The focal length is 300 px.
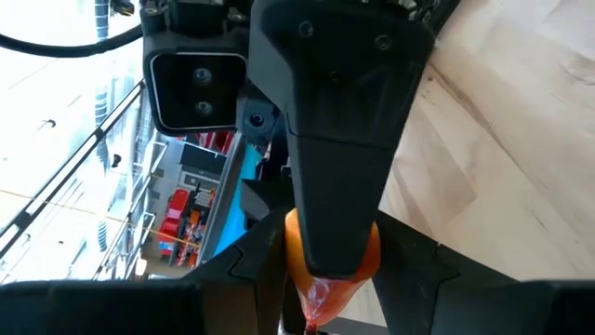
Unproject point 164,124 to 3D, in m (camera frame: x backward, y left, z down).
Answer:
(-0.150, 0.068, -0.023)

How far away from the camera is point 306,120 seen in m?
0.09

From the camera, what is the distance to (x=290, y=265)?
0.09m

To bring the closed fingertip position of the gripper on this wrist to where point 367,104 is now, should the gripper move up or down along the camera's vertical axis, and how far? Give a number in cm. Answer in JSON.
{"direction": "up", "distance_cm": 3.9}

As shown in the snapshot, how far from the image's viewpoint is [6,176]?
2930 mm

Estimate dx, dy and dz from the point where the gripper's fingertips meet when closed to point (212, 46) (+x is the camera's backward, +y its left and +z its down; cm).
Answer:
(-2.3, 4.9, -7.4)

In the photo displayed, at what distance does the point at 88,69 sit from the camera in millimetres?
3883

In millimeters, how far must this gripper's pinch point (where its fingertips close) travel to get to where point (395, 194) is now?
348

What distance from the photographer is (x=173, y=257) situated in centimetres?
323.6

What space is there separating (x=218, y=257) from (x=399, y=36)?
3.15 inches

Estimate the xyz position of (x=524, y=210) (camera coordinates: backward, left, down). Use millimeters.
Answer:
(-251, -190, 34)

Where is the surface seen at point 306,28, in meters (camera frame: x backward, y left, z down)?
(-0.088, -0.002, -0.042)

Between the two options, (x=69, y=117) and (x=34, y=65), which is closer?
(x=34, y=65)

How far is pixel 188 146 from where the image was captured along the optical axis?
531.5cm

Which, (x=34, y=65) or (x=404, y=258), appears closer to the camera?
(x=404, y=258)

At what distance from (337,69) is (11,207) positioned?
3.67 meters

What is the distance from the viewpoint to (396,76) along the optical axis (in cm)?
9.2

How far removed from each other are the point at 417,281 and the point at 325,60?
65 millimetres

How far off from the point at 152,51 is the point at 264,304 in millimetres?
113

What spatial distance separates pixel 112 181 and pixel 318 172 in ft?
17.67

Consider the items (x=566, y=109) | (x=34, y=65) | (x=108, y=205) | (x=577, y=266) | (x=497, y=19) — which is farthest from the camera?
(x=108, y=205)

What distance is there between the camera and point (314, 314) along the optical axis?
0.09 m

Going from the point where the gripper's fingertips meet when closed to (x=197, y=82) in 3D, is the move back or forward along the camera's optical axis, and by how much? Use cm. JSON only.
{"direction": "forward", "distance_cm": 3.3}

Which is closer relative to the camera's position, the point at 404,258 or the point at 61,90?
the point at 404,258

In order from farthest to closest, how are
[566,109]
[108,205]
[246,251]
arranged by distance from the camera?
[108,205]
[566,109]
[246,251]

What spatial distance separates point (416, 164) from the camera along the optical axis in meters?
0.41

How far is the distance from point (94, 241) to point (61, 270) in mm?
535
